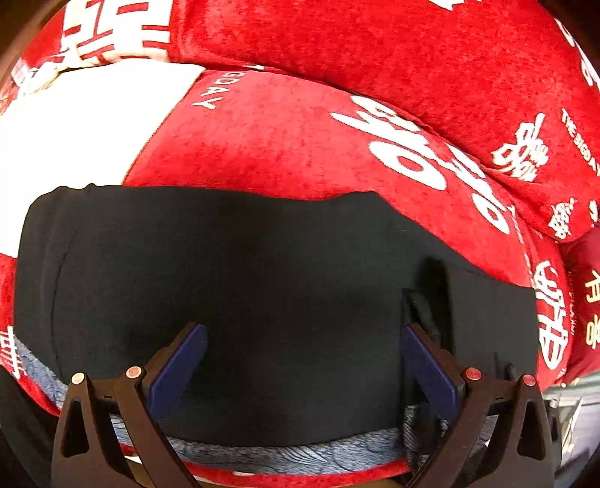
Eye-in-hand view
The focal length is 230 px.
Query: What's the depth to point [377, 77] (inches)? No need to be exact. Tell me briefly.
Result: Seen from the camera, point [377, 77] lies at a depth of 10 in.
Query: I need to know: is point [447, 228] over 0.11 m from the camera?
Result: Yes.
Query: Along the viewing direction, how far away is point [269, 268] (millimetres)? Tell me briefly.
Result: Measured from the camera, point [269, 268] is 137 mm away.
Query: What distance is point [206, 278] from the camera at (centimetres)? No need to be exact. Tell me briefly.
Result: Point [206, 278] appears at a camera distance of 13 cm.
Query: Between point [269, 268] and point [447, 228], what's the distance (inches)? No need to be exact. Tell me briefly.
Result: The vector from point [269, 268] to point [447, 228] has a length of 8 in.
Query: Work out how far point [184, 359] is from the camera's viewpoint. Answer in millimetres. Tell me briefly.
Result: From the lens, point [184, 359] is about 83 mm away.
